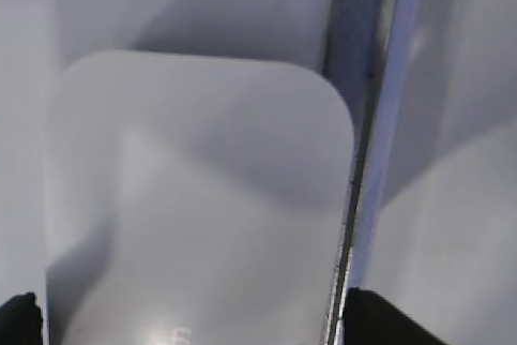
Input: What is the fingertip distance to the eraser, in centimeters? Answer in a sentence.
Output: Measured from the fingertips, the eraser is 1.8 centimeters away.
